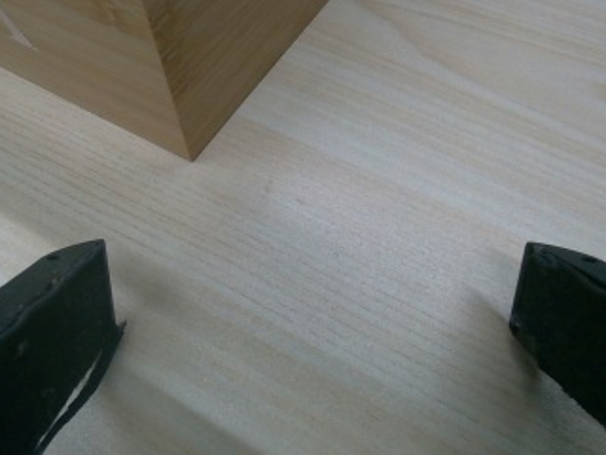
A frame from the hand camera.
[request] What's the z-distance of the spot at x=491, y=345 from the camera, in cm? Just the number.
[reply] 9.7
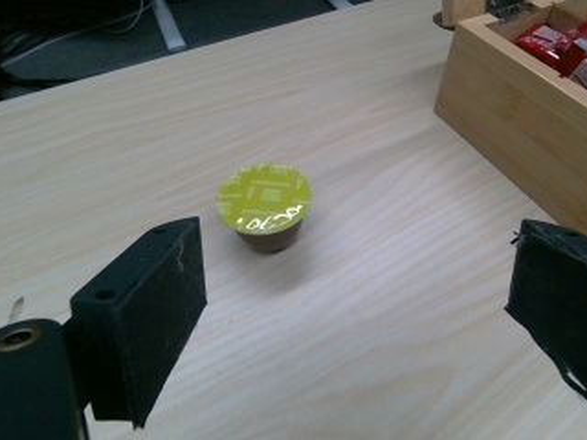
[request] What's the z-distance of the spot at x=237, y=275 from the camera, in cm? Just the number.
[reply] 23.1
